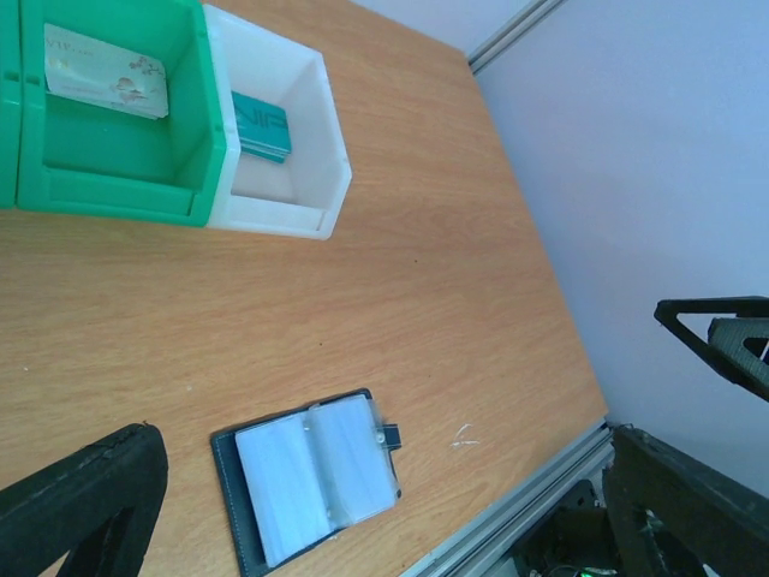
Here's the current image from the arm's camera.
L/R offset from the gripper to the green moulded plastic tray seen at (97, 161): 22.1 cm to the left.
jaw tips to the green moulded plastic tray seen at (97, 161) forward along the gripper's pointing direction: 28.7 cm.
